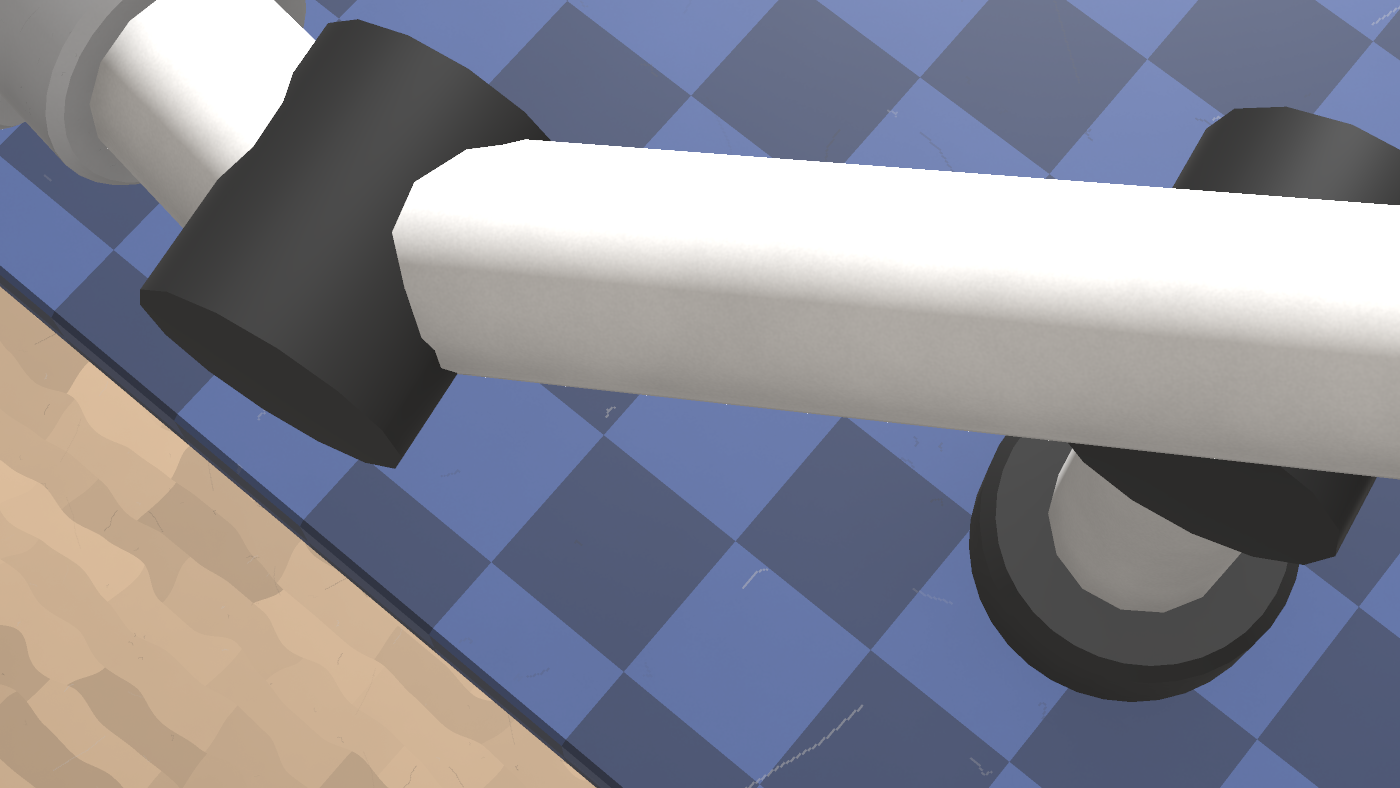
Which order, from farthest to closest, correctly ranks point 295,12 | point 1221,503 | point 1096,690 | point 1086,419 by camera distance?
point 1096,690 → point 295,12 → point 1221,503 → point 1086,419

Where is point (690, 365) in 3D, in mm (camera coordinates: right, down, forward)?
(-2, -6, 525)

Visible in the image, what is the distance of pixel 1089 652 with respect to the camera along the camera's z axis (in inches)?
27.38

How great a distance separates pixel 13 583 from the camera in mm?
1604

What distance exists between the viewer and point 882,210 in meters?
0.509

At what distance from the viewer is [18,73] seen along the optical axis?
58.7 cm

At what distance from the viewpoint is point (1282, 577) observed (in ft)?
2.305

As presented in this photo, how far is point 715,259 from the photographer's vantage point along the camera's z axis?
515 mm

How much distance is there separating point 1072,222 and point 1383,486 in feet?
0.947

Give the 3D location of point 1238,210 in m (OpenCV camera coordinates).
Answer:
(0.105, -0.036, 0.491)

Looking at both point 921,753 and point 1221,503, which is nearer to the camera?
point 1221,503

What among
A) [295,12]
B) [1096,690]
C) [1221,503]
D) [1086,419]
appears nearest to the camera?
[1086,419]

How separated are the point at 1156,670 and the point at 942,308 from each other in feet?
0.756

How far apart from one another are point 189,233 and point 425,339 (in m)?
0.057

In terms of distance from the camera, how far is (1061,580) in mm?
702

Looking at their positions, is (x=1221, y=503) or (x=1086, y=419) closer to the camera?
(x=1086, y=419)

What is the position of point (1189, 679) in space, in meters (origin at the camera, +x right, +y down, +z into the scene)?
(0.136, 0.079, 0.700)

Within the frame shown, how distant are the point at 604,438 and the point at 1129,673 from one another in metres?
0.169

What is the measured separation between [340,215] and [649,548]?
0.226m

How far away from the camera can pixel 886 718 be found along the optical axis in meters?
0.724

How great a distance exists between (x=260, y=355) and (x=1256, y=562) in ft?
0.990

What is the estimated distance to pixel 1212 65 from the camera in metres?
0.789
